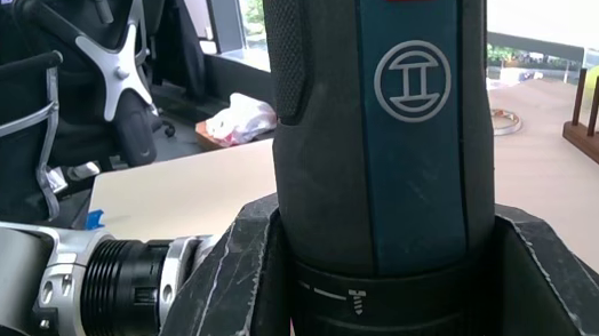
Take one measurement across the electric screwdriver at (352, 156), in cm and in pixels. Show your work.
Actual size ≈ 3.5 cm
Opposite edges: (275, 159), (492, 152)
Size in pixels = √((492 − 275)² + (159 − 152)²) = 217 px
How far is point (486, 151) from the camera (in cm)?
7.2
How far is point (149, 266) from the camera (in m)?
0.247
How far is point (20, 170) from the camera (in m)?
1.042
